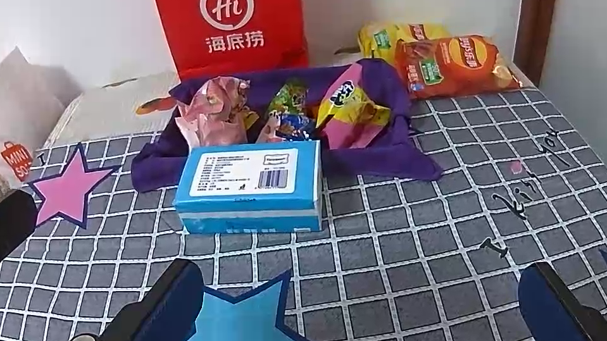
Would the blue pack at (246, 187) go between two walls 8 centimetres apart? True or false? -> false
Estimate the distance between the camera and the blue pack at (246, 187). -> 38.7 centimetres
